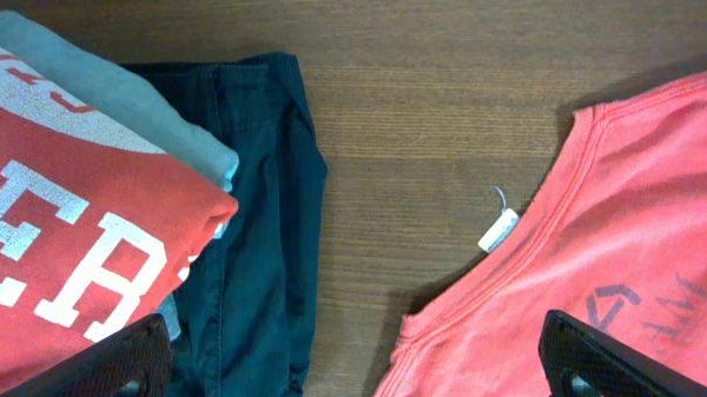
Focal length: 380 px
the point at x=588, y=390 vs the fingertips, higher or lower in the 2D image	Lower
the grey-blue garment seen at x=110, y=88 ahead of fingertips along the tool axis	14cm
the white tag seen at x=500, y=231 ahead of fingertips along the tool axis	15cm
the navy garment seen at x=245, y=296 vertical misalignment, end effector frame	8cm down
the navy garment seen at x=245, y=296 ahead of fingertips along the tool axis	11cm
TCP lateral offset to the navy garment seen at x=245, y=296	7cm left
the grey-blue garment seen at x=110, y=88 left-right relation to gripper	Left
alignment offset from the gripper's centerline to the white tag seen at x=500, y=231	10cm right; 6cm down
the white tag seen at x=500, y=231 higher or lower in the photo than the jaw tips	Higher
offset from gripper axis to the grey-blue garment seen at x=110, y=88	14cm left; 3cm up
